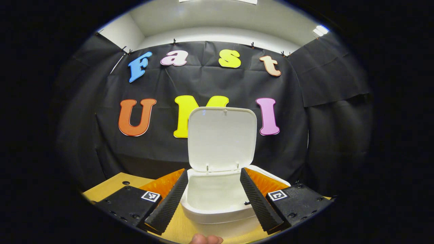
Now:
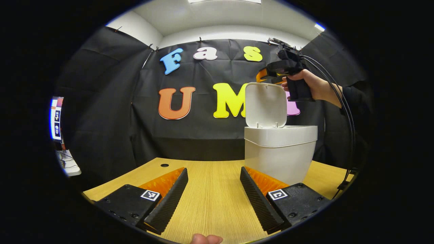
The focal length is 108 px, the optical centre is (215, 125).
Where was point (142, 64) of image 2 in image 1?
[111, 69]
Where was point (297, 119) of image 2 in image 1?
[275, 138]
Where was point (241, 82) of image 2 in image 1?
[209, 95]
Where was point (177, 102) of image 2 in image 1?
[136, 116]
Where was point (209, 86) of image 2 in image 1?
[171, 99]
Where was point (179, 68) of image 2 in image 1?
[143, 75]
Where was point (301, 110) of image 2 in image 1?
[281, 128]
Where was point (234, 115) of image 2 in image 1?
hidden
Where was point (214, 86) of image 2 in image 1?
[176, 99]
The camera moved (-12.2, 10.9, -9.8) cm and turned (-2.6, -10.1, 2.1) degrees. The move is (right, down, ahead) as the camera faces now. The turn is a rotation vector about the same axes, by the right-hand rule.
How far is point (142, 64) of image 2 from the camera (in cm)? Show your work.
Same point in image 1: (111, 69)
Lens distortion: too large to triangulate
Estimated depth: about 63.6 cm
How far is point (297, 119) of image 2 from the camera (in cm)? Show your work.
Same point in image 1: (275, 138)
Lens distortion: too large to triangulate
Estimated depth: about 66.6 cm
